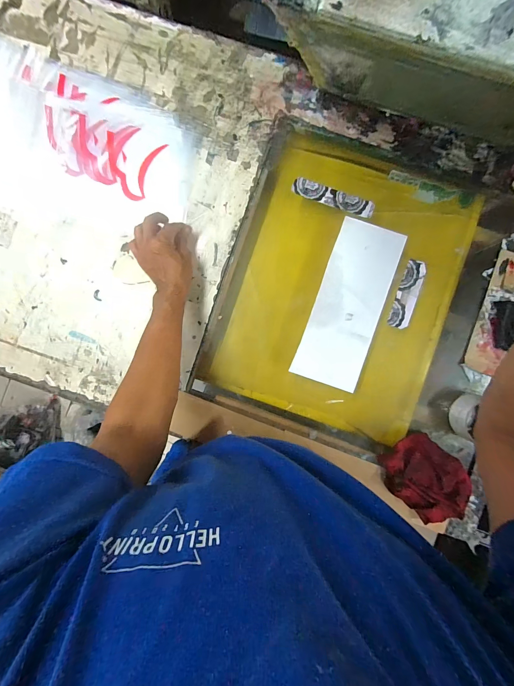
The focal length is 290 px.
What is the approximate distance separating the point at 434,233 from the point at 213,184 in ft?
1.41

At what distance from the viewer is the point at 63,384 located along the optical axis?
542 millimetres

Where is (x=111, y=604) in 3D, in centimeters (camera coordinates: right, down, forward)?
(-7.7, 13.9, 15.5)

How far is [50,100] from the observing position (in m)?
0.51

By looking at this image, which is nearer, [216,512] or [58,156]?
[216,512]

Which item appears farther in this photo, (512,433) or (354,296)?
(354,296)

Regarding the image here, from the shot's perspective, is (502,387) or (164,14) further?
(164,14)

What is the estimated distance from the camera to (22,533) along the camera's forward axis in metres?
0.19

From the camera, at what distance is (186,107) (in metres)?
0.53

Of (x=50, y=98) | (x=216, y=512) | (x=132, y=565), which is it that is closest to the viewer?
(x=132, y=565)

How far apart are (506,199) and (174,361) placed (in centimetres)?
64.3

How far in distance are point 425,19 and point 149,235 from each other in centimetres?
40.8

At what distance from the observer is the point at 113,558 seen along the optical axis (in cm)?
18.0

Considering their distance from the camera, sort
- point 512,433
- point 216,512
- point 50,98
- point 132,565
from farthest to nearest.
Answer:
point 50,98 → point 512,433 → point 216,512 → point 132,565

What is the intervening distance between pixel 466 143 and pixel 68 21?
736 millimetres

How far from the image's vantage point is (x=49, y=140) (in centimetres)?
52.5

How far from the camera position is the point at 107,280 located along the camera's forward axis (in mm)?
543

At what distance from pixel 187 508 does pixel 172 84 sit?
67.1cm

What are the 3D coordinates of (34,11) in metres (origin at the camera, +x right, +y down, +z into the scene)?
(-0.400, -0.593, 0.525)

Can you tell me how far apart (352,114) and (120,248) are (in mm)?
477

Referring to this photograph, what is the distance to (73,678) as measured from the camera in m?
0.13

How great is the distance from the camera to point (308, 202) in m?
0.58

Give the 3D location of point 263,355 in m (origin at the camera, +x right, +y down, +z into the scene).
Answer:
(0.012, 0.026, 0.593)
